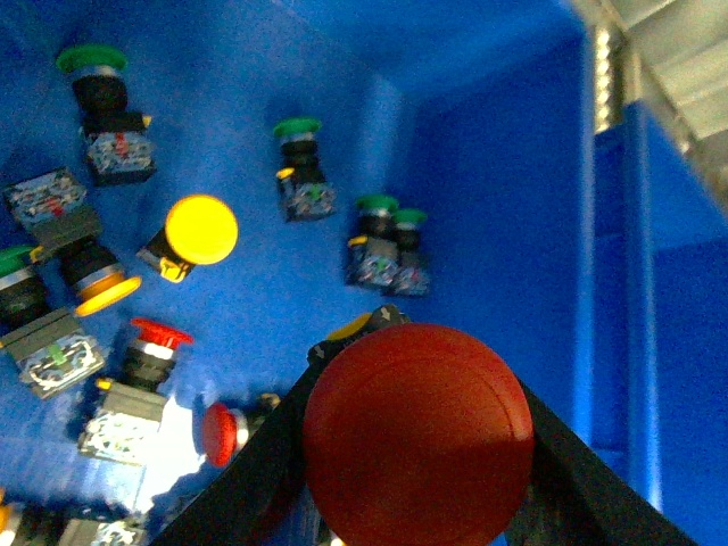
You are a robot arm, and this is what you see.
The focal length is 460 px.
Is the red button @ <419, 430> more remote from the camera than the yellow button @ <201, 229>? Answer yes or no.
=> no
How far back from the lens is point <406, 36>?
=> 37.4 cm from the camera.
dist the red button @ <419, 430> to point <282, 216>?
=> About 28.8 cm, straight-line.
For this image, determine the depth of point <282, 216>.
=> 34.1 cm, roughly.
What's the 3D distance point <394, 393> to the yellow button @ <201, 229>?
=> approx 18.5 cm
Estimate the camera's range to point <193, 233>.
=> I'd say 22.6 cm.
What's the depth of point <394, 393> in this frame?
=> Close to 7.0 cm.
